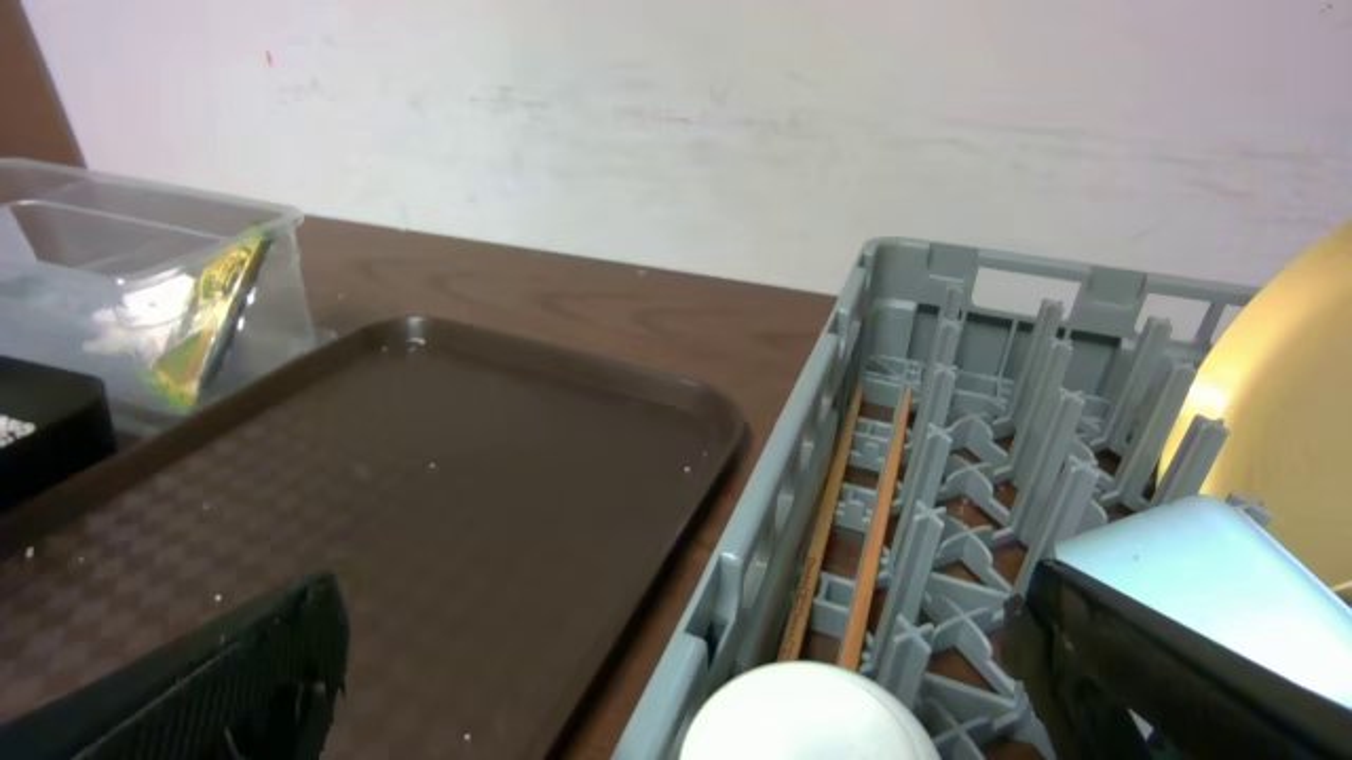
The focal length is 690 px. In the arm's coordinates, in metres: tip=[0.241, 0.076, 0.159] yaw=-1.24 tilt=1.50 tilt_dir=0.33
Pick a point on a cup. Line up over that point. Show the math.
Cup: at (814, 716)
Going straight down, the gripper lands: below the image
Gap right in the image ~ 0.031 m
Gap up in the image ~ 0.028 m
Image right, in the arm's axes = (cos(yaw), sin(yaw)) = (cos(-1.24), sin(-1.24)) = (0.325, -0.946)
Image up, in the arm's axes = (-sin(yaw), cos(yaw)) = (0.946, 0.325)
Move = gap right * image right + gap up * image up = 0.031 * (0.325, -0.946) + 0.028 * (0.946, 0.325) = (0.037, -0.020) m
Target = tip + move = (0.241, 0.076) + (0.037, -0.020) = (0.278, 0.056) m
Distance to move = sqrt(0.037**2 + (-0.020)**2) = 0.042 m
Lined up before the move (within 0.02 m)? 0.042 >= 0.02, so no
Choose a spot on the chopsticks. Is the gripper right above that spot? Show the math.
Chopsticks: at (877, 528)
Going straight down, the gripper lands: below the image
Gap right in the image ~ 0.097 m
Gap up in the image ~ 0.184 m
Image right, in the arm's axes = (cos(yaw), sin(yaw)) = (cos(-1.24), sin(-1.24)) = (0.325, -0.946)
Image up, in the arm's axes = (-sin(yaw), cos(yaw)) = (0.946, 0.325)
Move = gap right * image right + gap up * image up = 0.097 * (0.325, -0.946) + 0.184 * (0.946, 0.325) = (0.206, -0.032) m
Target = tip + move = (0.241, 0.076) + (0.206, -0.032) = (0.447, 0.044) m
Distance to move = sqrt(0.206**2 + (-0.032)**2) = 0.208 m
Lined up (within 0.02 m)? 0.208 >= 0.02, so no
